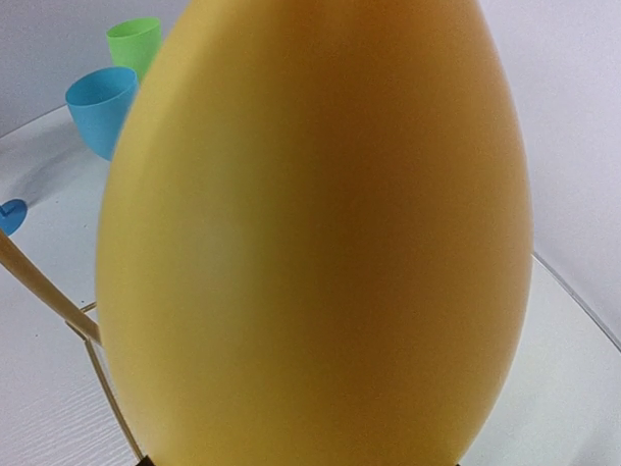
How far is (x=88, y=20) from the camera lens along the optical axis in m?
0.472

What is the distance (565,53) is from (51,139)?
77.1 cm

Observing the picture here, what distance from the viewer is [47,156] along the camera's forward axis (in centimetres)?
45.8

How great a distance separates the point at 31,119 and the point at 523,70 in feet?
2.733

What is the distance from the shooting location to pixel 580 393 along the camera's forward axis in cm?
30.3

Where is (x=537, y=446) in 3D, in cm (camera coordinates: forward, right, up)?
(26.9, 24.1, -22.4)

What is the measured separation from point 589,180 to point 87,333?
514mm

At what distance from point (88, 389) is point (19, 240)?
9.58 inches

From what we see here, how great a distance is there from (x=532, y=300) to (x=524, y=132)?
0.213 metres

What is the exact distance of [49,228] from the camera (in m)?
0.377

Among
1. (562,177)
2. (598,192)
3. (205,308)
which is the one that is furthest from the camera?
(562,177)

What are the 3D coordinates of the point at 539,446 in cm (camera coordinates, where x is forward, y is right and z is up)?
(26.9, 24.4, -22.5)

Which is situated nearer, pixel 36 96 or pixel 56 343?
pixel 56 343

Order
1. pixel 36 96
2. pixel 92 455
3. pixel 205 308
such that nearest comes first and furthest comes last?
pixel 205 308
pixel 92 455
pixel 36 96

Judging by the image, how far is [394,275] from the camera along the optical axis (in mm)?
51

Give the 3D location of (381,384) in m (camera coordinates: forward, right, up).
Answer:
(0.054, 0.012, -0.025)

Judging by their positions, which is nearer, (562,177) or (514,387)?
(514,387)

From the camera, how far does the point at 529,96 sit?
13.89 inches

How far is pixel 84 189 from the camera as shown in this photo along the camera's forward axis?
16.62 inches

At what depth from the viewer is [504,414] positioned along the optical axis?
0.957 feet

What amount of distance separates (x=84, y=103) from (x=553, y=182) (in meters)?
0.574

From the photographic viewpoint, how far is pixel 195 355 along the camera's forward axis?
0.159 feet
